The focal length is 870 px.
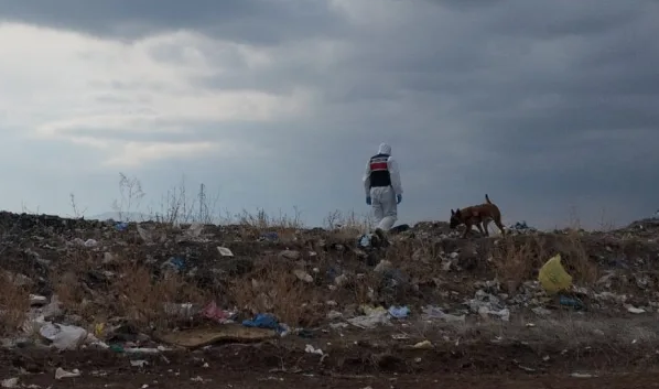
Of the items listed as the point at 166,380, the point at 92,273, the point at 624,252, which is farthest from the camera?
the point at 624,252

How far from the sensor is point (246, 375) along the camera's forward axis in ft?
19.8

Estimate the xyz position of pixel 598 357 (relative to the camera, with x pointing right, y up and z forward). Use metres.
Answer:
(2.12, -1.30, 7.13)

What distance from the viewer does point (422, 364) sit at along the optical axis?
6574 millimetres

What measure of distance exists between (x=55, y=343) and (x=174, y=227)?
4154 millimetres

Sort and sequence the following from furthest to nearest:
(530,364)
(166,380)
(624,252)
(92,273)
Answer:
(624,252), (92,273), (530,364), (166,380)

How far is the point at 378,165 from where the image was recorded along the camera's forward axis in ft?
35.9

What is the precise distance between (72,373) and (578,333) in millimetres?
4240

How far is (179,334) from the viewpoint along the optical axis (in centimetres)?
690

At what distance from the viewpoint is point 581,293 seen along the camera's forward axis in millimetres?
9279

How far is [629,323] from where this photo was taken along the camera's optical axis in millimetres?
8137

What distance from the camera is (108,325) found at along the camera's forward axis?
6.95 m

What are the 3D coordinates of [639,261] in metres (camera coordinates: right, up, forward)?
(3.58, -0.79, 10.55)

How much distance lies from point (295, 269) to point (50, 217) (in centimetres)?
394

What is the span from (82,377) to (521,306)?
4753 millimetres

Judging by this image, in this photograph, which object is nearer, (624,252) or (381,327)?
(381,327)

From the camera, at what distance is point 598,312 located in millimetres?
8903

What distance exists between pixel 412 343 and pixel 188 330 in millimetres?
1812

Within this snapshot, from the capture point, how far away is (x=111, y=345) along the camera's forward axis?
257 inches

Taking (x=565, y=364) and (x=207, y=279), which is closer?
(x=565, y=364)

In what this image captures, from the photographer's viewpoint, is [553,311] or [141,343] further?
[553,311]

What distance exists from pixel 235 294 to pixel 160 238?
1848mm

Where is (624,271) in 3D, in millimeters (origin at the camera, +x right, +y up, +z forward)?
(3288, -877, 10160)
